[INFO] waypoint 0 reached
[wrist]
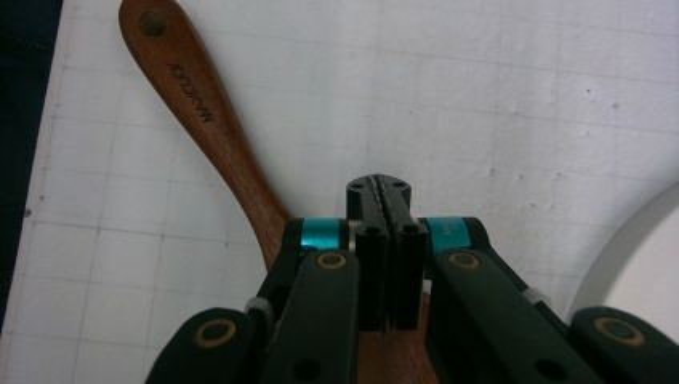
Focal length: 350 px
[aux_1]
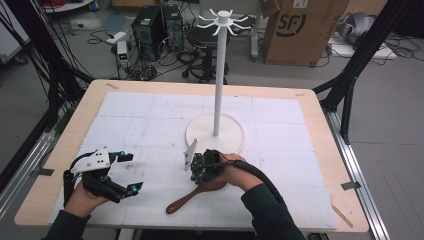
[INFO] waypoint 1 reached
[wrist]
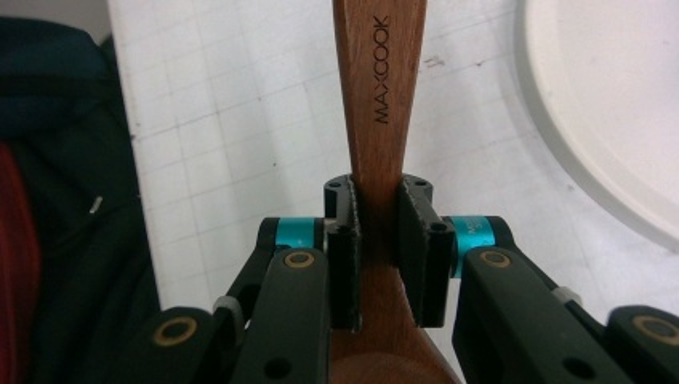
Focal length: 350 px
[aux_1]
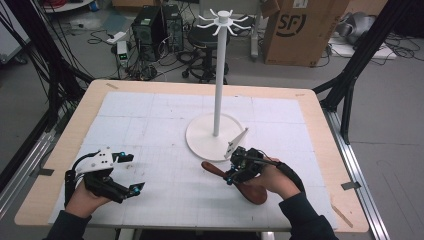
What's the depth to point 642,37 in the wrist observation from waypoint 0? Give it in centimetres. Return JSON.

{"estimate_cm": 13.5}

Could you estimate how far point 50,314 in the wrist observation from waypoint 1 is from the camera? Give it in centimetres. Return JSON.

{"estimate_cm": 26.4}

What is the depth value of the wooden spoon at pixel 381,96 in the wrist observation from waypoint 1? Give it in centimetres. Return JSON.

{"estimate_cm": 8.3}

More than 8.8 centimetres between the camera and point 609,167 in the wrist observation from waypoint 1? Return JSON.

{"estimate": true}

